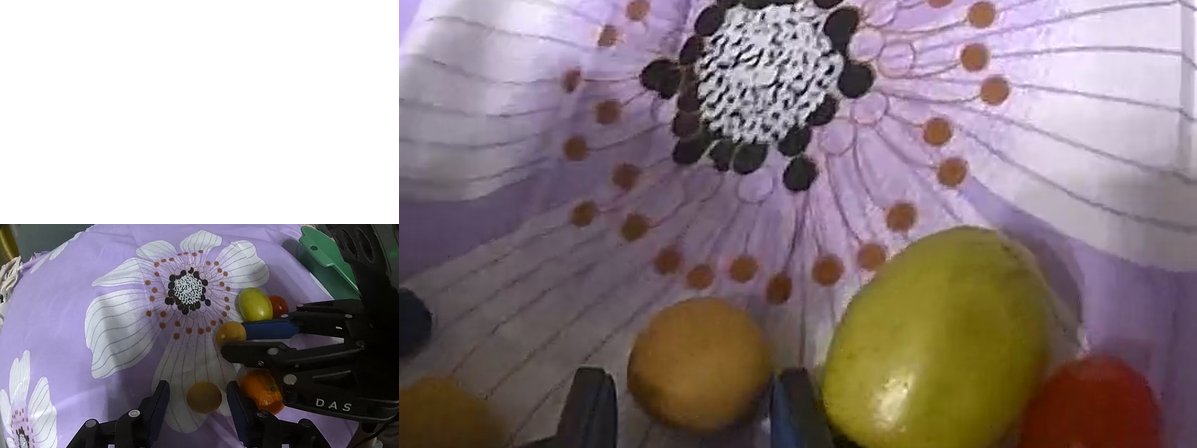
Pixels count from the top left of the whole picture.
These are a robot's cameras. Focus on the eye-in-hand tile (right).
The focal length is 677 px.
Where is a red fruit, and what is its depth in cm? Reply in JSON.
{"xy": [1089, 444], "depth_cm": 8.7}
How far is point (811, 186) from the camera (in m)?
0.14
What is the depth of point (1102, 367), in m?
0.10
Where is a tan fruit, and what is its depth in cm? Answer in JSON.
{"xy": [699, 399], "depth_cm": 11.5}
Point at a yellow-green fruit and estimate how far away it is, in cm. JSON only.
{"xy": [941, 351], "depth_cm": 9.2}
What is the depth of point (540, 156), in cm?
16.3
